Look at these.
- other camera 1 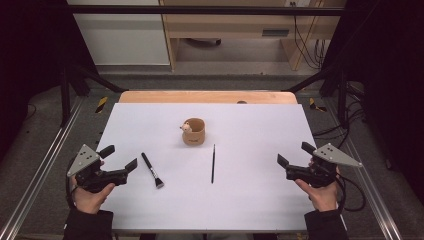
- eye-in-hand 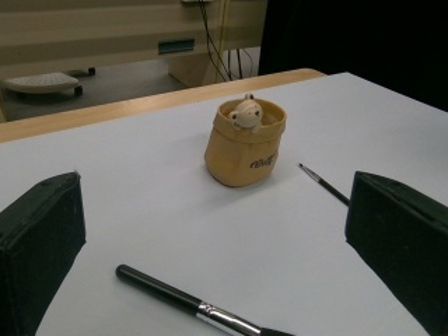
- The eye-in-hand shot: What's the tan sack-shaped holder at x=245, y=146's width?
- 7.5 centimetres
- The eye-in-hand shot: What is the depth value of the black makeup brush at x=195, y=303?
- 22.5 centimetres
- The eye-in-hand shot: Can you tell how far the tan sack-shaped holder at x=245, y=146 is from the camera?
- 31.3 centimetres
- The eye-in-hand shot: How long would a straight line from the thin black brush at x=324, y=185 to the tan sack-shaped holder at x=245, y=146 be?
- 11.8 centimetres
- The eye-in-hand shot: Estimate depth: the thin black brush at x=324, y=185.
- 35.6 centimetres
